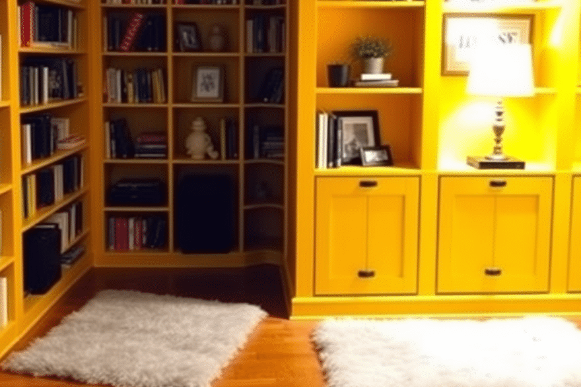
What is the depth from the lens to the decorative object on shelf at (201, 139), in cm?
498.8
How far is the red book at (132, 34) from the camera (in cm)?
483.6
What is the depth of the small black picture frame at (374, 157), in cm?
403.9
